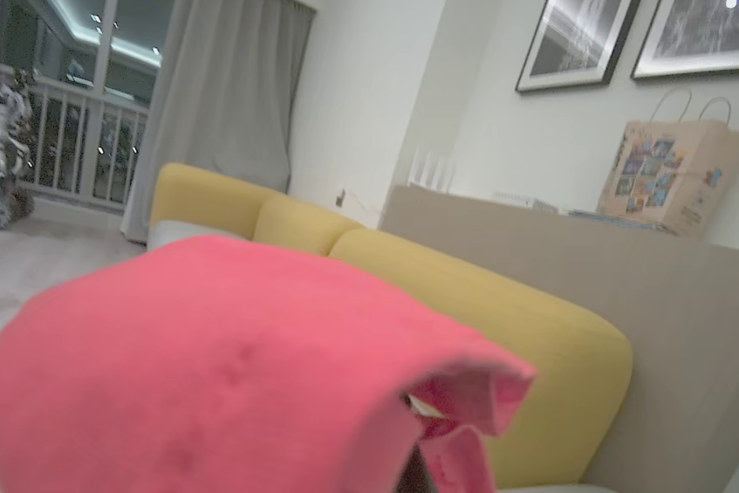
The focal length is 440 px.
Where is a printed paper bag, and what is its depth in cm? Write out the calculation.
Position in the image: (670, 175)
Edge pixels: (616, 156), (730, 186)
Span in pixels = √((730 - 616)² + (186 - 156)²) = 118 px
True span ≈ 29.4 cm
Distance = focal length · true span / span in pixels = 440 · 29.4 / 118 = 109.6 cm
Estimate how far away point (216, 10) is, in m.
3.088
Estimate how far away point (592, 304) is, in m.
1.023
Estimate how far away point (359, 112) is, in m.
2.443
